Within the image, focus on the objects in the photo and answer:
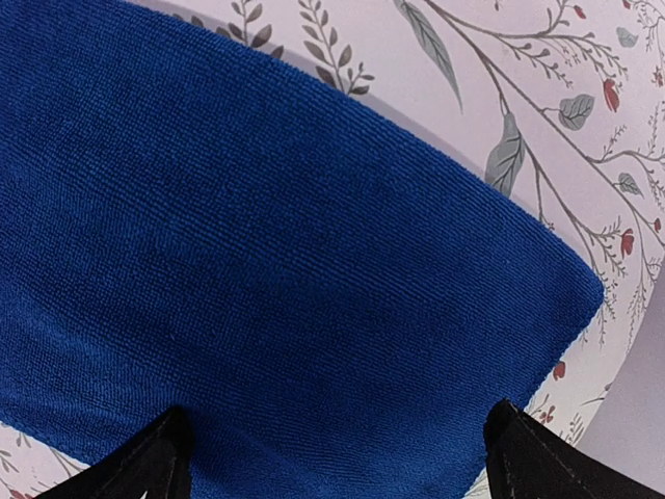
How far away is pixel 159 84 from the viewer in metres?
0.075

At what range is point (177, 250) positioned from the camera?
83 millimetres

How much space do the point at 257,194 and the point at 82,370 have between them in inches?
2.83

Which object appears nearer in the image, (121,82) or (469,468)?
(121,82)

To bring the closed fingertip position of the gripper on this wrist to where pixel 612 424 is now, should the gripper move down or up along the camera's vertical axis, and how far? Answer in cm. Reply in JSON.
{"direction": "down", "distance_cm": 6.1}

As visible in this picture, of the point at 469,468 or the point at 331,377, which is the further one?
the point at 469,468

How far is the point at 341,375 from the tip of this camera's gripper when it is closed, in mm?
16

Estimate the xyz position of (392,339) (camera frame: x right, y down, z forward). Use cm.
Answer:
(1.7, 2.8, 10.3)

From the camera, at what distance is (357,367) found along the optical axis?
0.101 meters

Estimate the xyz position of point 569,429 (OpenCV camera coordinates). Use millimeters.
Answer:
(132, 102, 149)

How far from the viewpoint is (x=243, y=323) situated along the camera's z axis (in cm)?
9.1

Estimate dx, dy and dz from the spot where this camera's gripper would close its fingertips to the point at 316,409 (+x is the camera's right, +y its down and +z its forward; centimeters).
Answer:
(-0.7, -0.3, 0.7)

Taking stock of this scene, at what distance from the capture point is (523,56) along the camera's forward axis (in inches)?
4.20

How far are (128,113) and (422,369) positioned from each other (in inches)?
4.47

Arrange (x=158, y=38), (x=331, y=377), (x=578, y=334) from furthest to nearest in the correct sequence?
(x=578, y=334), (x=331, y=377), (x=158, y=38)

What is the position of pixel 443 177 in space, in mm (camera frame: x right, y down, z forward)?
(31, -20, 97)

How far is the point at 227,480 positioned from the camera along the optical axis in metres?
0.097

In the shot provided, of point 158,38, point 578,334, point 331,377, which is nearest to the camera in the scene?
point 158,38

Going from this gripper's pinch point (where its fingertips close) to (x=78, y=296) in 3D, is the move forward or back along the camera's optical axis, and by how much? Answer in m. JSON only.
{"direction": "back", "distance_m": 0.017}

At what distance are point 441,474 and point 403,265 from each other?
93 millimetres

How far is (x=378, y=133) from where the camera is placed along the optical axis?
9.1 cm

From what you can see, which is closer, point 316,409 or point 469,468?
point 316,409

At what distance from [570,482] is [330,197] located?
0.290 ft

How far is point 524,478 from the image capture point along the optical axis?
0.071 m

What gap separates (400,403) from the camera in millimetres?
108
